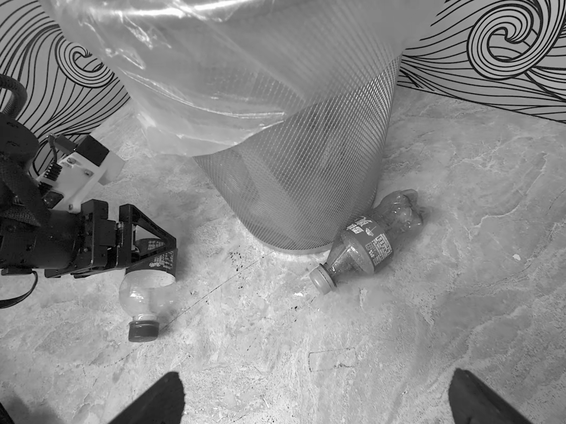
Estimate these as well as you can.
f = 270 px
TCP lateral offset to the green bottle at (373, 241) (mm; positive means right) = 69
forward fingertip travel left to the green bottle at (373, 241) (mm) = 202
